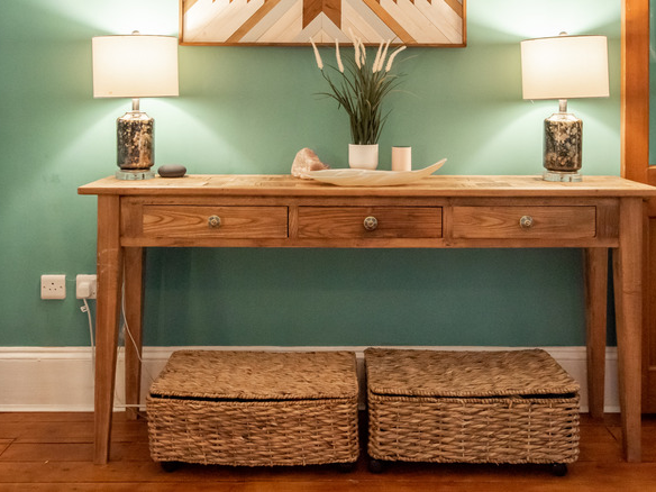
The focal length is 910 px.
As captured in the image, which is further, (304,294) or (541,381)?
(304,294)

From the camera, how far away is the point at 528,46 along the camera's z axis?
272cm

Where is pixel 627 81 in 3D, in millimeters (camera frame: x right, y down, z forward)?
(962, -529, 2876)

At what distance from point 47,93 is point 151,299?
0.74 meters

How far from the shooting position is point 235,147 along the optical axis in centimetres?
297

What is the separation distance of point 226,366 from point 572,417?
1.00m

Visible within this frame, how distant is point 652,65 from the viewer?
2.90 metres

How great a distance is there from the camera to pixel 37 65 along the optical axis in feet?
9.69

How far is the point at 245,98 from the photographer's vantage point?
2.96 metres

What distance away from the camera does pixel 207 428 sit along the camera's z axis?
2491 mm

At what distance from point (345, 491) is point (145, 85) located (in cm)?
129

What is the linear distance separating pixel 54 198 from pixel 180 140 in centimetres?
46

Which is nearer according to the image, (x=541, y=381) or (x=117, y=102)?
(x=541, y=381)

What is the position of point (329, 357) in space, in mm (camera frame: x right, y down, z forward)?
(5, 343, 2777)

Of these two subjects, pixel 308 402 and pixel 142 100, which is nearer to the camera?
pixel 308 402

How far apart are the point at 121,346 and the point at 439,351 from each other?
1.05m

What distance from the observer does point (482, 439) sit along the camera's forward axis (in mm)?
2492

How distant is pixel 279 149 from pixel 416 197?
0.65 meters

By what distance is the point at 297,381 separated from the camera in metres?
2.54

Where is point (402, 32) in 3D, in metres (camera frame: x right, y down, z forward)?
(0.24, -0.68, 2.89)

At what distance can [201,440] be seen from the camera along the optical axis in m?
2.50
